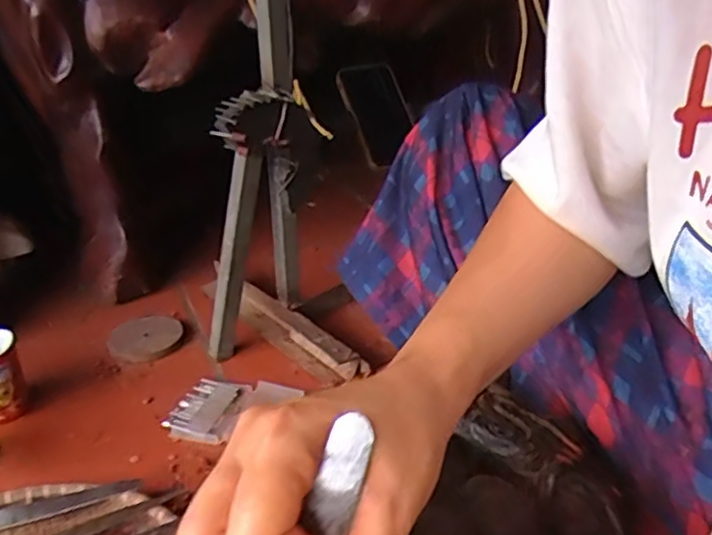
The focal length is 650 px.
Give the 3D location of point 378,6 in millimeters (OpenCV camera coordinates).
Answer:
(32, -369, 918)

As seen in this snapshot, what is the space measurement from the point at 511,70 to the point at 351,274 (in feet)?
2.06

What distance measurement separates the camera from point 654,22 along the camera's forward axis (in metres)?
0.26

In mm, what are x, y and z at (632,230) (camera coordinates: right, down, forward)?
(148, -20, 348)

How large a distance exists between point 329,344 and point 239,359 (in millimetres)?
144

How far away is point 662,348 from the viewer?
1.341ft

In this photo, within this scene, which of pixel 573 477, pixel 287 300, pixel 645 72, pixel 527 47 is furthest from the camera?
pixel 527 47

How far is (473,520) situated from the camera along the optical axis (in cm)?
30.5

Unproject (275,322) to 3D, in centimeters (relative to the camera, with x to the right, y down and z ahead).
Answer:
(-10.9, 7.4, 88.2)

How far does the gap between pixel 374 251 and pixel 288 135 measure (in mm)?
237

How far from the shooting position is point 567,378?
44.2 cm

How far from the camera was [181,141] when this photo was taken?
110.5 centimetres

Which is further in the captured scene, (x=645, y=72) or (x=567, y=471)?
(x=567, y=471)

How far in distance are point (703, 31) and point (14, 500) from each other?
0.69m

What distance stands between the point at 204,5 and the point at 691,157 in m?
0.75

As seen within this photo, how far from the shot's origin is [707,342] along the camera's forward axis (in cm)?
27.3

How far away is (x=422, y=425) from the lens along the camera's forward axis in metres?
0.26

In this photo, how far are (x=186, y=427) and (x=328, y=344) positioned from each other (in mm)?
187

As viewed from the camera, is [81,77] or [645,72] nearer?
[645,72]

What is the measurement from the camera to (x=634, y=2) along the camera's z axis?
0.859ft

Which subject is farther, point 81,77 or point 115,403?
point 81,77

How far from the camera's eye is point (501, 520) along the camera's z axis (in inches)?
12.22

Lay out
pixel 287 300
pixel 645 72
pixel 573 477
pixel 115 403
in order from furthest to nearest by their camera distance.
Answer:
pixel 287 300 > pixel 115 403 > pixel 573 477 > pixel 645 72
